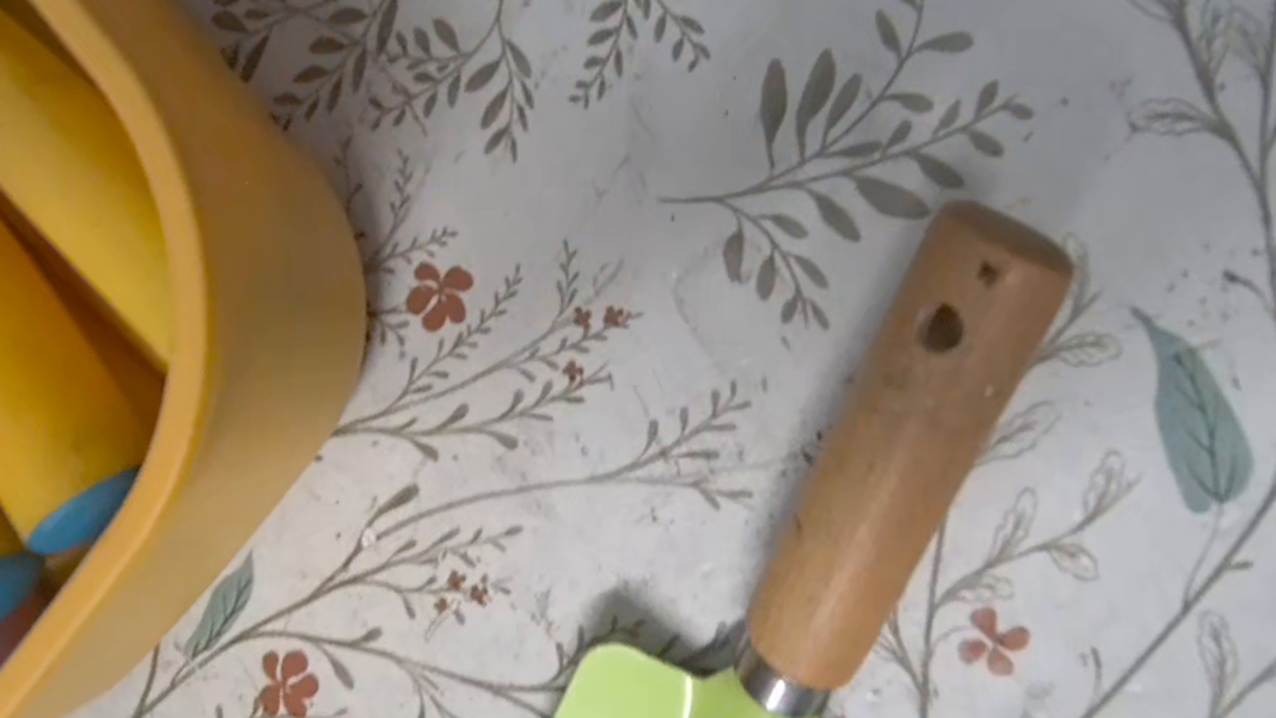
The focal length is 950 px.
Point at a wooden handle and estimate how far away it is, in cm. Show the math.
Pixel: (974, 309)
Endpoints: (837, 417), (961, 480)
Size in pixels = sqrt((961 - 837)**2 + (480 - 417)**2) = 139 px
Actual size ~ 2.2 cm
Distance = focal length * actual size / size in pixels = 950 * 2.2 / 139 = 15.0 cm
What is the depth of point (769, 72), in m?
0.184
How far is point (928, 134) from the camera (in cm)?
17.7
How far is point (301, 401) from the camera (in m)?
0.176
